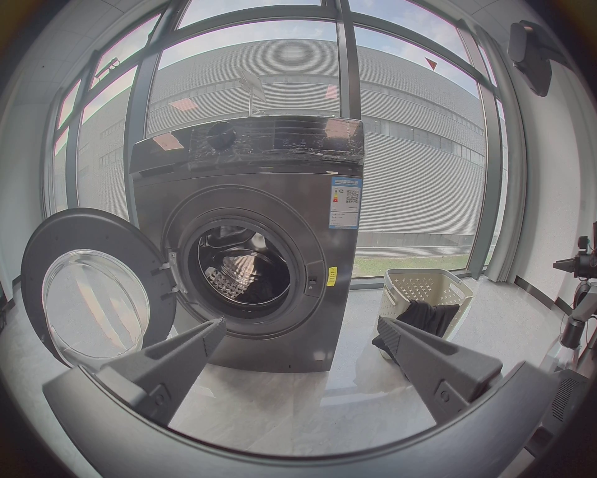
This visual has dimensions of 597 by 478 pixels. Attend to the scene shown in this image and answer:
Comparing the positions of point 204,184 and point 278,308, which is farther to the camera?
point 278,308

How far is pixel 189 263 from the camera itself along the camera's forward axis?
15.57 inches

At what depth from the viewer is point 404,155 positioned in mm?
868

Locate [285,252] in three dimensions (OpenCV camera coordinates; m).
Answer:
(-0.029, 0.031, 0.369)

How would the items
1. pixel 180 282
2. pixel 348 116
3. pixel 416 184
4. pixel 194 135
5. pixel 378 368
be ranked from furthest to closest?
pixel 416 184, pixel 348 116, pixel 378 368, pixel 180 282, pixel 194 135

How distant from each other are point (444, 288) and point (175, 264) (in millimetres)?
1123

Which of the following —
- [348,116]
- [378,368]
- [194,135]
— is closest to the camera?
[194,135]

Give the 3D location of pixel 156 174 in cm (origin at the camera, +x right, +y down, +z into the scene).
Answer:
(-34.5, -15.7, 29.9)

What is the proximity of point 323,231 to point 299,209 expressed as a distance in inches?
2.89

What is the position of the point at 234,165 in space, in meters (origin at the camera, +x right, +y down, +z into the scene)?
(-0.130, -0.150, 0.300)

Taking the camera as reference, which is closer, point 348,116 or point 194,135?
point 194,135

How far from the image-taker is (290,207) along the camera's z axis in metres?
0.336

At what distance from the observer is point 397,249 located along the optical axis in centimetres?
109.1

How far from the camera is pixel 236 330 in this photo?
453mm

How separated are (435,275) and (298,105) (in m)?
1.209

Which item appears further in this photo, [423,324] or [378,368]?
[378,368]

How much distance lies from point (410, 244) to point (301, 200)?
113.9 centimetres

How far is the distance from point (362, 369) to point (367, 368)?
26 millimetres

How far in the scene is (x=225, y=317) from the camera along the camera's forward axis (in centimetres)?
43.7

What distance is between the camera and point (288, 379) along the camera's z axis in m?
0.513

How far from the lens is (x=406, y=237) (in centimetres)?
106.3

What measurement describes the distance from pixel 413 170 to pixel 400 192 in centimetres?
18.3

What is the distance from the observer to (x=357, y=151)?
0.291 metres
